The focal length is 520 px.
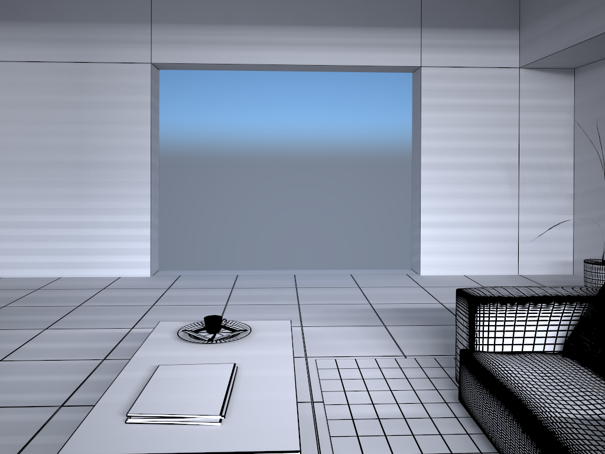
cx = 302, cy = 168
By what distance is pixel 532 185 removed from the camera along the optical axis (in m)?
5.60

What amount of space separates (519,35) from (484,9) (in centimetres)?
46

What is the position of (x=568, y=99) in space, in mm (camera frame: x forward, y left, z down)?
(5608, -2860, -754)

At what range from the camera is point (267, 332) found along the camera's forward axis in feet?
7.88

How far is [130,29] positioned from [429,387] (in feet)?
14.6

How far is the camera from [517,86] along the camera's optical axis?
5.58m

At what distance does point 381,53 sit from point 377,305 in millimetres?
2643

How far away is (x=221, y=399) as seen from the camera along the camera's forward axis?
5.42 feet

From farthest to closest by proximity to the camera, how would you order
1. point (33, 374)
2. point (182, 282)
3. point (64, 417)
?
point (182, 282) > point (33, 374) > point (64, 417)

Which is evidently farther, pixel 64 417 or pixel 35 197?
pixel 35 197

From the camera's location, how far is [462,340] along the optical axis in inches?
99.4

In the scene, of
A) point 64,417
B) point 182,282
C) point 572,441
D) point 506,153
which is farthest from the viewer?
point 506,153

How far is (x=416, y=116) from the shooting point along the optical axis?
18.8 ft

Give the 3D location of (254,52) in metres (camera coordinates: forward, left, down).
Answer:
(5.46, 0.50, -1.22)

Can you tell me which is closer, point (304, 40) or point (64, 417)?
point (64, 417)

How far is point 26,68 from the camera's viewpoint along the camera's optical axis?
5355 millimetres

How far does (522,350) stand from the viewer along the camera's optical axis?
242 cm

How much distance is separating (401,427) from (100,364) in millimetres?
1770

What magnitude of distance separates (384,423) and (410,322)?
1593 millimetres

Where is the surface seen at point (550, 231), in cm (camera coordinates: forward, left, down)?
(561, -267, 67)

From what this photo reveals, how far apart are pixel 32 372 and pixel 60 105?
3208 mm

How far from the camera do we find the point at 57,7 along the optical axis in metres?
5.36

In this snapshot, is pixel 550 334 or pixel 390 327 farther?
pixel 390 327
